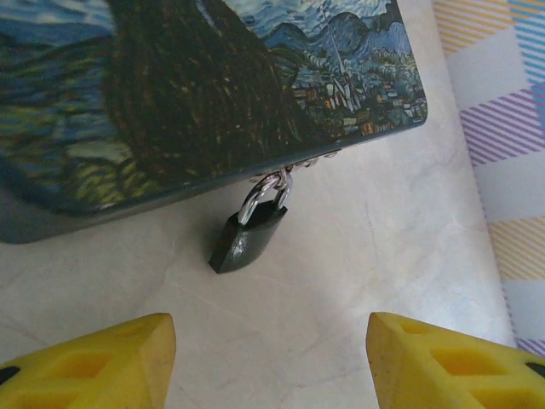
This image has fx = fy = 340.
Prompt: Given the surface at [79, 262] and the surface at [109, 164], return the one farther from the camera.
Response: the surface at [79, 262]

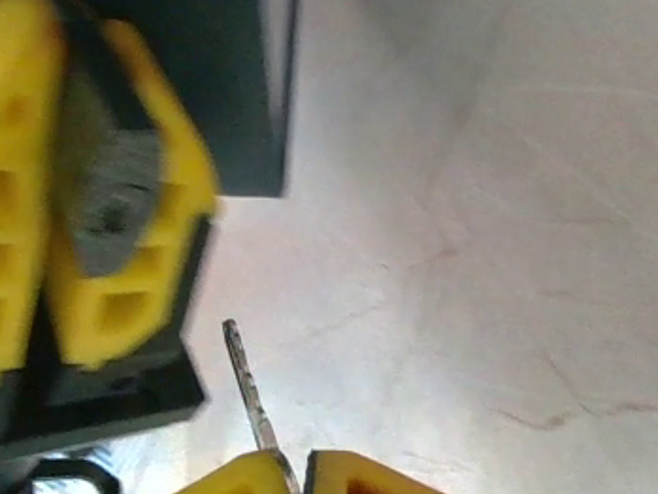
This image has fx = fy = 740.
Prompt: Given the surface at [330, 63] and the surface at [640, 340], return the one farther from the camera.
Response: the surface at [330, 63]

